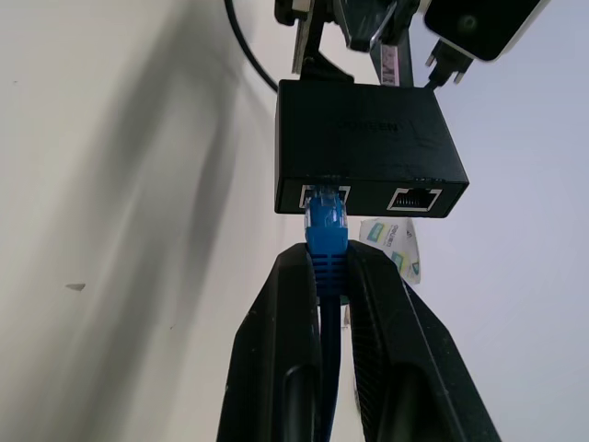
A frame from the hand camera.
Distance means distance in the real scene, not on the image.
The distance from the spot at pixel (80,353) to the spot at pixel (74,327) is 1.0 centimeters.
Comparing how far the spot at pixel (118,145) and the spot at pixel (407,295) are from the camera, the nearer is the spot at pixel (407,295).
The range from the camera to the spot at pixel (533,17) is 13.4 centimeters.
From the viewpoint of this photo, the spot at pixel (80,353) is 13.5 centimeters away.
